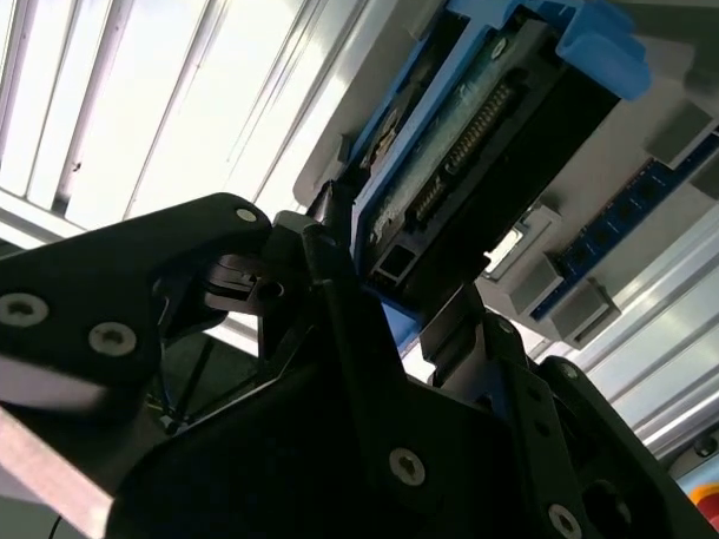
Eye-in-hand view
Which object, the point at (12,453) or the point at (389,59), has more distance to the camera? Answer in JSON. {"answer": "point at (389,59)"}
I'd like to know the distance between the point at (389,59) and the point at (515,378). Measure in mm. Answer in JSON. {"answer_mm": 182}
Where along the depth axis is the point at (515,378), counting from the camera? Measure in mm. Answer in JSON. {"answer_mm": 95}
Which is closer to where the photo was taken from, the point at (249,283) or the point at (72,347)? Answer in JSON. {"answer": "point at (72,347)"}
Compute the depth of the point at (203,525) in camera coordinates. Measure in mm. Answer in JSON. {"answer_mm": 54}
I'd like the distance from the camera to the point at (257,178). Measure in mm. Answer in JSON. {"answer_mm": 270}
How far off is the point at (249,283) from the point at (72,347)? Measure in mm. Answer in JSON. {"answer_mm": 45}
